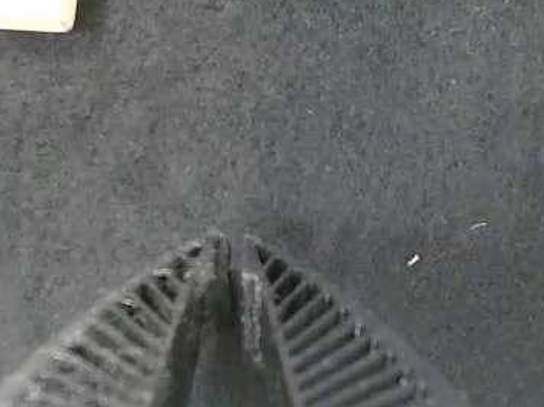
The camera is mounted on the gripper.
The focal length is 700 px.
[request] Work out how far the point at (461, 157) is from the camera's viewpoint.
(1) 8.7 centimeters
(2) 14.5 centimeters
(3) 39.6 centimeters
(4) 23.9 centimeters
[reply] (2)
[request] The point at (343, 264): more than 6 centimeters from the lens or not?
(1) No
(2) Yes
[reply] (2)
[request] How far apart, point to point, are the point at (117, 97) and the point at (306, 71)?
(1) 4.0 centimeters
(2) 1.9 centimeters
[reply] (1)
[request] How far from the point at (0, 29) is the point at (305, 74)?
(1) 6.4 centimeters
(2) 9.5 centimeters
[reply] (1)
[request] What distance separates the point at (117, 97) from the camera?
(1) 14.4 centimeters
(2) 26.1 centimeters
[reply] (1)
